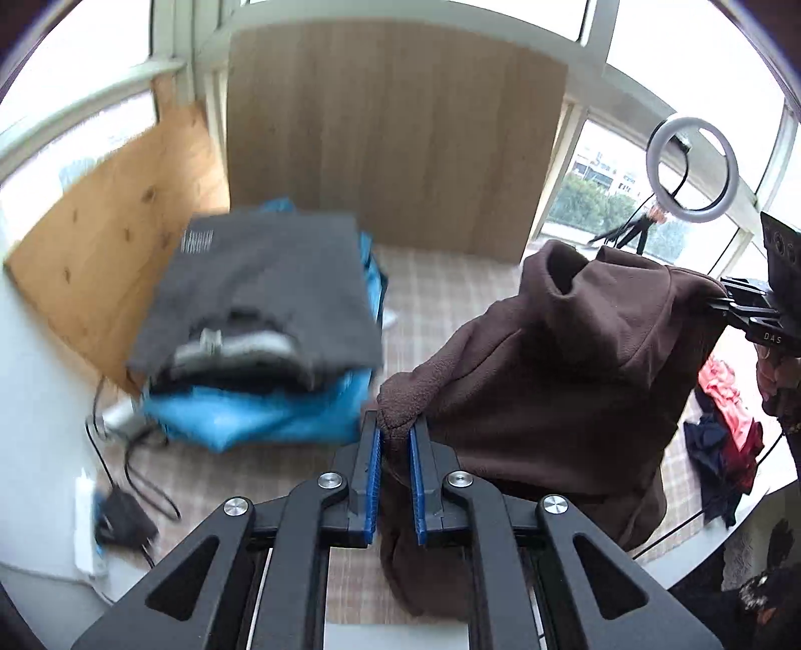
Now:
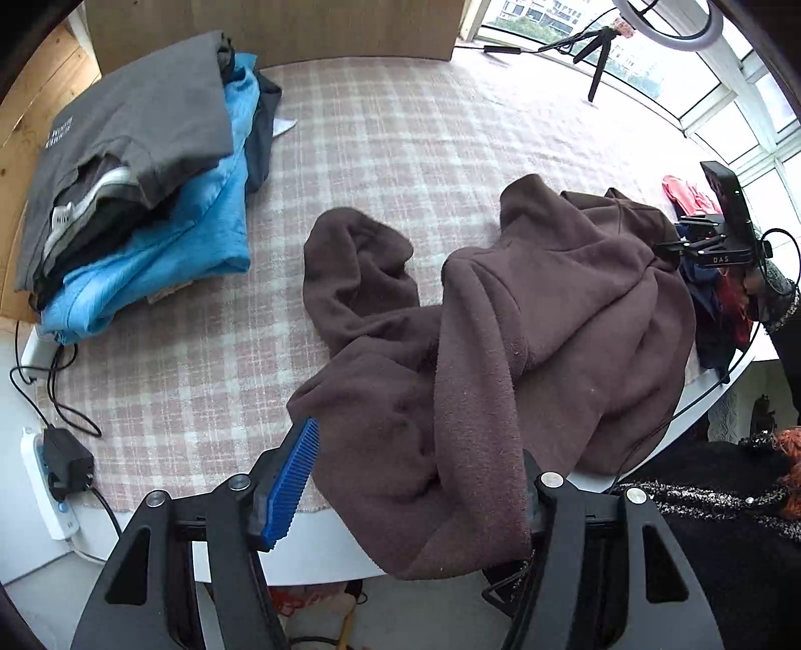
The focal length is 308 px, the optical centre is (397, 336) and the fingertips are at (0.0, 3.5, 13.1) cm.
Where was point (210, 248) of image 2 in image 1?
[342, 427]
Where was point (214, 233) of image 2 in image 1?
[347, 416]
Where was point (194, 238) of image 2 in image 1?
[331, 415]
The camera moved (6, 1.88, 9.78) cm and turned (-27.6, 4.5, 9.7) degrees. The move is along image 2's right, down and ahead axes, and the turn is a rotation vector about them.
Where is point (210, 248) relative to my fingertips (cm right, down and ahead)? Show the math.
Match in image 1: (342, 427)
Lens distortion: too large to triangulate
Depth by eye ≈ 17.6 cm
Right of the camera ≈ -12.8 cm
Down from the camera ≈ -6.0 cm
From the fingertips = (right, down, depth) − fingertips = (-12.8, -6.0, 17.6) − (0.0, 3.5, 13.1) = (-12.8, -9.5, 4.5) cm
Between the fingers? no
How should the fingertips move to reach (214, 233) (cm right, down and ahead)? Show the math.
Match in image 1: (347, 416)
Lens distortion: too large to triangulate
Depth by eye ≈ 17.6 cm
Right of the camera ≈ -12.6 cm
Down from the camera ≈ -7.1 cm
From the fingertips = (right, down, depth) − fingertips = (-12.6, -7.1, 17.6) − (0.0, 3.5, 13.1) = (-12.6, -10.6, 4.5) cm
Between the fingers? no
